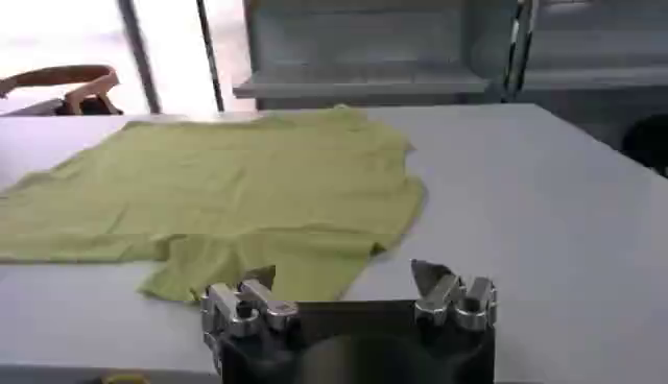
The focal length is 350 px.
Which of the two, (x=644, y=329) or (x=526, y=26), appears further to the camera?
(x=526, y=26)

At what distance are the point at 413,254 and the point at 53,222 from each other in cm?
38.1

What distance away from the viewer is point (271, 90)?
1220mm

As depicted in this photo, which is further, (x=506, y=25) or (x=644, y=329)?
(x=506, y=25)

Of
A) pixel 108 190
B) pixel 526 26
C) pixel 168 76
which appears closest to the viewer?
pixel 108 190

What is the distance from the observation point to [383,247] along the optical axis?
30.6cm

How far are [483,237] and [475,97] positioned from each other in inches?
46.13

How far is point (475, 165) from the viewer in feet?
1.481

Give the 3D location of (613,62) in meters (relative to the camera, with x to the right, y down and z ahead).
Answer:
(1.084, -0.537, 1.346)

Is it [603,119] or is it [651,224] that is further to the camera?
[603,119]

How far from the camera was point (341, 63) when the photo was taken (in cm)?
151.2

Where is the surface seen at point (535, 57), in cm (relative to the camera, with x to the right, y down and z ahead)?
(82.3, -58.5, 142.3)

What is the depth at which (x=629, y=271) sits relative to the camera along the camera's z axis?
0.882ft

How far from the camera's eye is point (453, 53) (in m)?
1.466

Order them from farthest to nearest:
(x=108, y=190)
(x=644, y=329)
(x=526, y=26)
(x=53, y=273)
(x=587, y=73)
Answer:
(x=587, y=73) > (x=526, y=26) > (x=108, y=190) > (x=53, y=273) > (x=644, y=329)

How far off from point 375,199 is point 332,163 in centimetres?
11.2

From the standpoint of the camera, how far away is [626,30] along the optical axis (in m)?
1.380

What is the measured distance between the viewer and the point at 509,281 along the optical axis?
26.6cm

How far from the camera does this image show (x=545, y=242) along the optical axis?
0.306 m

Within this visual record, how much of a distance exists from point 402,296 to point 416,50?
1.432m

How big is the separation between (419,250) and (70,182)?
0.462 m

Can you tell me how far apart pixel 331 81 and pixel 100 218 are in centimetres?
99.9

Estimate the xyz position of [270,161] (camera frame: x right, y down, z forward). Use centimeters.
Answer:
(-9.5, -5.3, 48.8)
